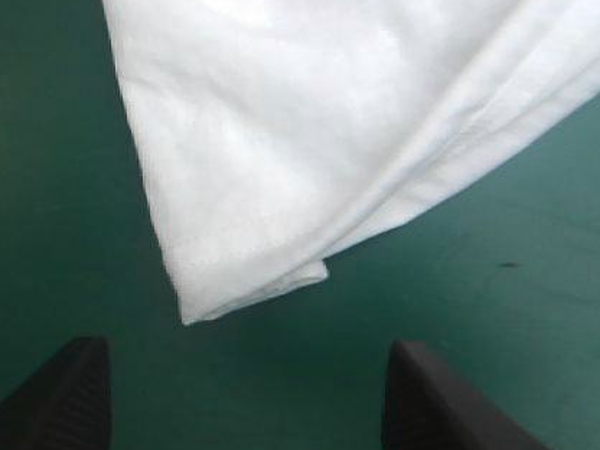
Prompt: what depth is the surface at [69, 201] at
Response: 0.206 metres

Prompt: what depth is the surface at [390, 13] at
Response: 0.197 metres

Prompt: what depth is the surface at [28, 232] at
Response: 0.206 metres

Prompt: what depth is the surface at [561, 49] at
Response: 0.187 metres

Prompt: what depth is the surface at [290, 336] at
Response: 0.198 metres

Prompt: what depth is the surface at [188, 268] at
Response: 0.192 metres

